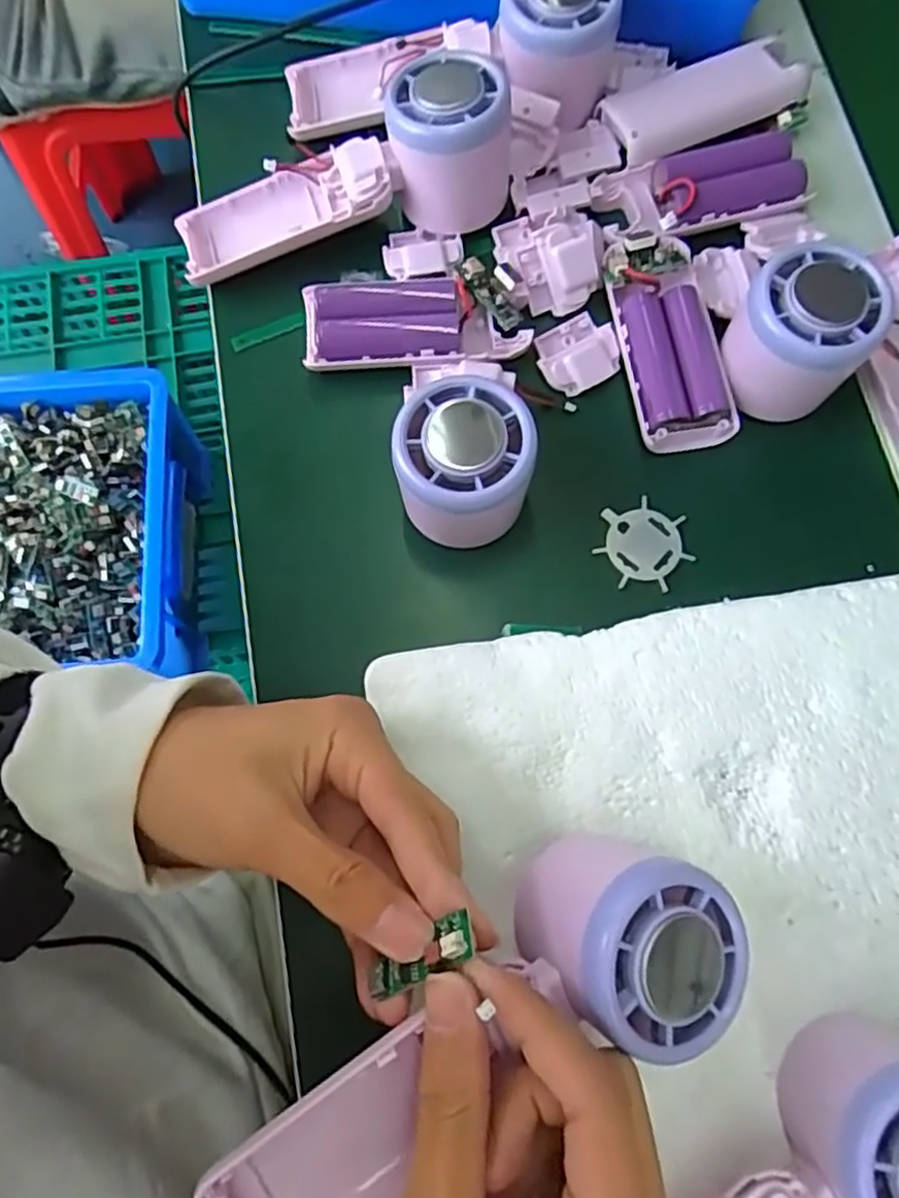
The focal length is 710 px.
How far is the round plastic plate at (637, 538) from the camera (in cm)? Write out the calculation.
Edges: (592, 554), (692, 555)
Actual size ≈ 4.4 cm
Size in the image = sqrt((692 - 592)^2 + (555 - 554)^2) = 100 px
Distance from the camera = focal length * actual size / size in the image = 710 * 4.4 / 100 = 31.2 cm
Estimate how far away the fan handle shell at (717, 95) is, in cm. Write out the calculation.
Edges: (615, 136), (805, 63)
Actual size ≈ 10.3 cm
Size in the image = sqrt((805 - 615)^2 + (136 - 63)^2) = 204 px
Distance from the camera = focal length * actual size / size in the image = 710 * 10.3 / 204 = 35.8 cm
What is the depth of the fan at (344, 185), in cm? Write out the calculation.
Edges: (175, 221), (510, 154)
Actual size ≈ 16.4 cm
Size in the image = sqrt((510 - 175)^2 + (221 - 154)^2) = 342 px
Distance from the camera = focal length * actual size / size in the image = 710 * 16.4 / 342 = 34.0 cm
